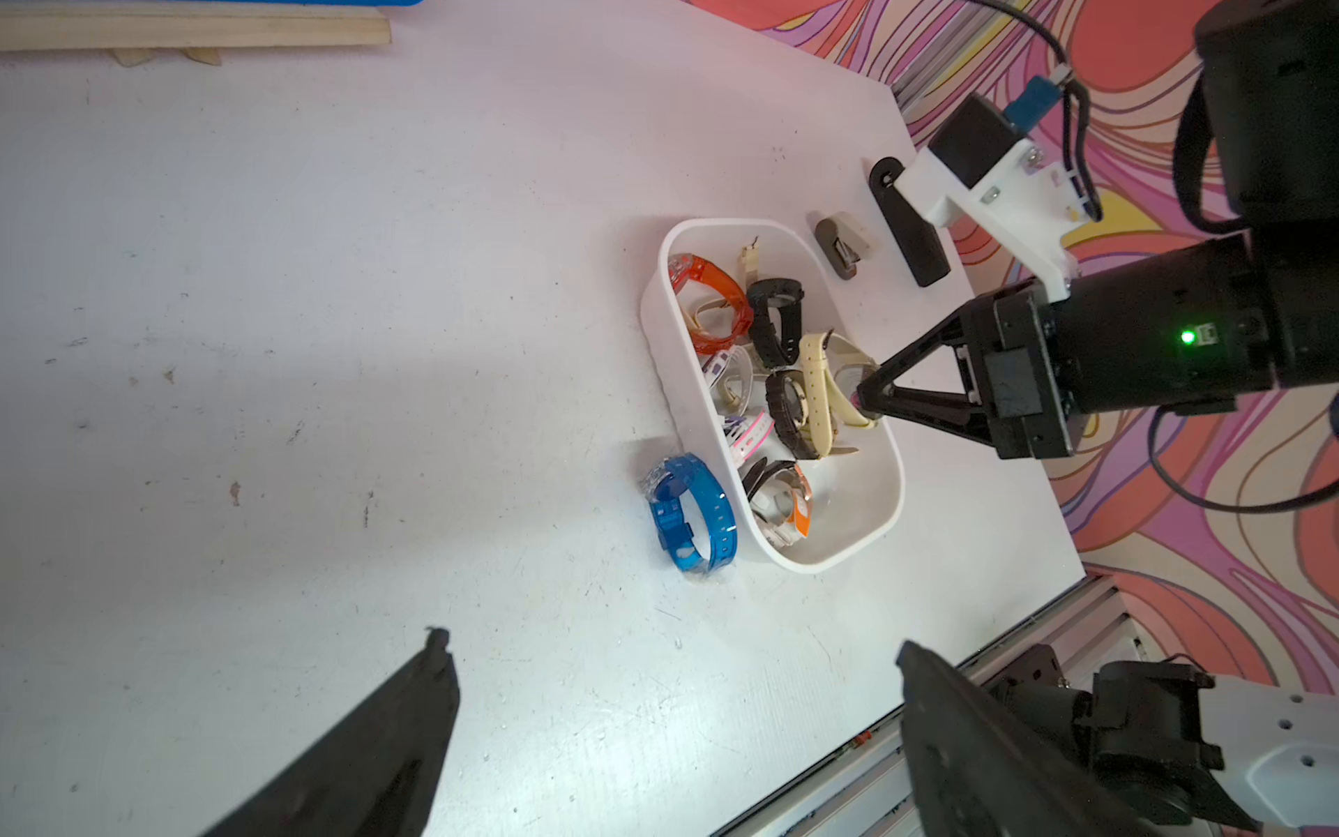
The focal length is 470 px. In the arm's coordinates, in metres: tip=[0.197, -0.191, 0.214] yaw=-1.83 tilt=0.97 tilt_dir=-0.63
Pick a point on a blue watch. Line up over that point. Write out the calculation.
Blue watch: pixel (681, 475)
Where the gripper would land: (499, 644)
Gap right in the image ≈ 0.089 m
Gap up in the image ≈ 0.091 m
Image right, in the arm's axes = (cos(yaw), sin(yaw)) = (cos(-1.83), sin(-1.83)) = (-0.256, -0.967)
Image up, in the arm's axes = (-sin(yaw), cos(yaw)) = (0.967, -0.256)
Move = gap right × image right + gap up × image up = 0.089 × (-0.256, -0.967) + 0.091 × (0.967, -0.256) = (0.065, -0.109) m
Target = tip + move = (0.197, -0.191) + (0.065, -0.109) = (0.262, -0.300) m
Length of the move = √(0.065² + (-0.109)²) = 0.127 m
Lined up to begin with (within 0.02 m)? 0.127 ≥ 0.02, so no
